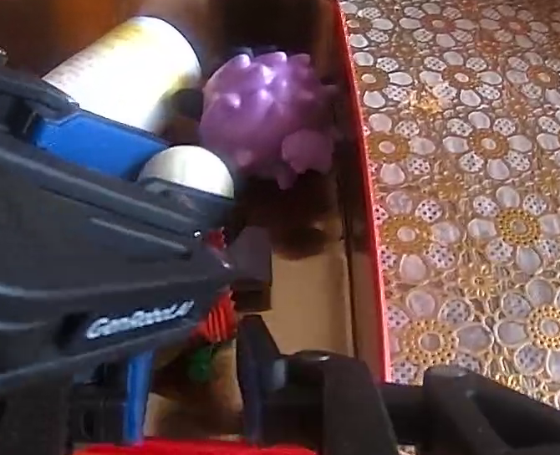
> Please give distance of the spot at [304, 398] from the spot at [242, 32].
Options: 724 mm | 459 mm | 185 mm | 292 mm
185 mm
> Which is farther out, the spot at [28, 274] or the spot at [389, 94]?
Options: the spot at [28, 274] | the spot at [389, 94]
the spot at [389, 94]
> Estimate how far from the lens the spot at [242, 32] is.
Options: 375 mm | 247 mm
247 mm
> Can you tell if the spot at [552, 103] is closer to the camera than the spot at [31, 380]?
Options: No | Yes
No
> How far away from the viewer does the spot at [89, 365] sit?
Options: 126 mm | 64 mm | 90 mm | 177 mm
90 mm
